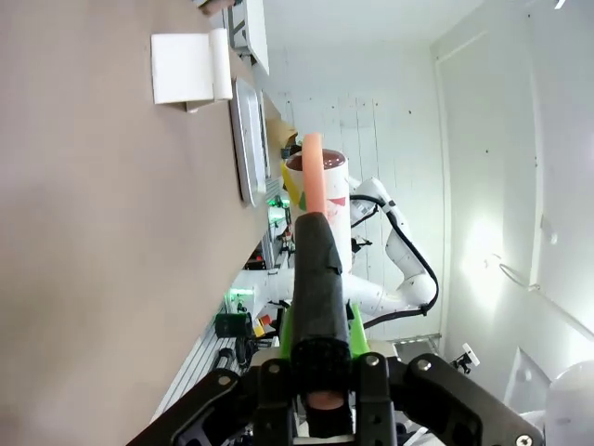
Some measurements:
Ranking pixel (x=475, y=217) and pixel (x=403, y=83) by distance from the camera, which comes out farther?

Pixel (x=403, y=83)

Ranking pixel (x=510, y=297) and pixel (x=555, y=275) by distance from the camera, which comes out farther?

Pixel (x=510, y=297)

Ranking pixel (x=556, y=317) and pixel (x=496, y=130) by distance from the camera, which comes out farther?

Pixel (x=496, y=130)

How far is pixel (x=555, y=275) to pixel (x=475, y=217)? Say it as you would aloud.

One hundred fifty-five centimetres

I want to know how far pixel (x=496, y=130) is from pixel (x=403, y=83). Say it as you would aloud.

One hundred eighty-four centimetres

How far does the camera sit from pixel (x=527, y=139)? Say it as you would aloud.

Two hundred sixteen centimetres

